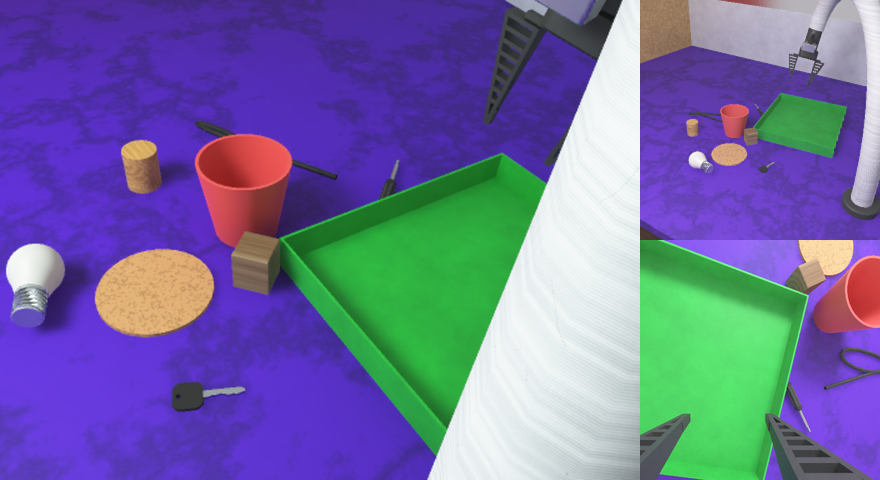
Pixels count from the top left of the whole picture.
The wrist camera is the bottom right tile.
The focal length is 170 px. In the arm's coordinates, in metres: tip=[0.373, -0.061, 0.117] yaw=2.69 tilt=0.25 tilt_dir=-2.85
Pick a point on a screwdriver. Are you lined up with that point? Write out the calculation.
Screwdriver: at (796, 402)
Spot straight below the gripper: (718, 395)
Error right in the image ≈ 0.125 m
Error up in the image ≈ -0.013 m
Image right, in the arm's axes = (cos(yaw), sin(yaw)) = (cos(2.69), sin(2.69)) = (-0.900, 0.436)
Image up, in the arm's axes = (-sin(yaw), cos(yaw)) = (-0.436, -0.900)
Move = error right × image right + error up × image up = 0.125 × (-0.900, 0.436) + (-0.013) × (-0.436, -0.900) = (-0.107, 0.066) m
New position = tip + move = (0.373, -0.061) + (-0.107, 0.066) = (0.266, 0.005) m
Distance to move = √((-0.107)² + 0.066²) = 0.126 m
Lined up (within 0.02 m)? 0.126 ≥ 0.02, so no
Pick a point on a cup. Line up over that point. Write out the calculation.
Cup: at (865, 297)
Spot straight below the gripper: (718, 395)
Error right in the image ≈ 0.224 m
Error up in the image ≈ 0.153 m
Image right, in the arm's axes = (cos(yaw), sin(yaw)) = (cos(2.69), sin(2.69)) = (-0.900, 0.436)
Image up, in the arm's axes = (-sin(yaw), cos(yaw)) = (-0.436, -0.900)
Move = error right × image right + error up × image up = 0.224 × (-0.900, 0.436) + 0.153 × (-0.436, -0.900) = (-0.268, -0.040) m
New position = tip + move = (0.373, -0.061) + (-0.268, -0.040) = (0.105, -0.101) m
Distance to move = √((-0.268)² + (-0.040)²) = 0.271 m
Already lined up (within 0.02 m)? 0.271 ≥ 0.02, so no
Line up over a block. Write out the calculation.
Block: at (807, 277)
Spot straight below the gripper: (718, 395)
Error right in the image ≈ 0.123 m
Error up in the image ≈ 0.171 m
Image right, in the arm's axes = (cos(yaw), sin(yaw)) = (cos(2.69), sin(2.69)) = (-0.900, 0.436)
Image up, in the arm's axes = (-sin(yaw), cos(yaw)) = (-0.436, -0.900)
Move = error right × image right + error up × image up = 0.123 × (-0.900, 0.436) + 0.171 × (-0.436, -0.900) = (-0.185, -0.100) m
New position = tip + move = (0.373, -0.061) + (-0.185, -0.100) = (0.188, -0.161) m
Distance to move = √((-0.185)² + (-0.100)²) = 0.210 m
Already lined up (within 0.02 m)? 0.210 ≥ 0.02, so no
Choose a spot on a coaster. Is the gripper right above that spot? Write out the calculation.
Coaster: at (826, 242)
Spot straight below the gripper: (718, 395)
Error right in the image ≈ 0.182 m
Error up in the image ≈ 0.256 m
Image right, in the arm's axes = (cos(yaw), sin(yaw)) = (cos(2.69), sin(2.69)) = (-0.900, 0.436)
Image up, in the arm's axes = (-sin(yaw), cos(yaw)) = (-0.436, -0.900)
Move = error right × image right + error up × image up = 0.182 × (-0.900, 0.436) + 0.256 × (-0.436, -0.900) = (-0.275, -0.151) m
New position = tip + move = (0.373, -0.061) + (-0.275, -0.151) = (0.098, -0.212) m
Distance to move = √((-0.275)² + (-0.151)²) = 0.314 m
Lined up (within 0.02 m)? 0.314 ≥ 0.02, so no
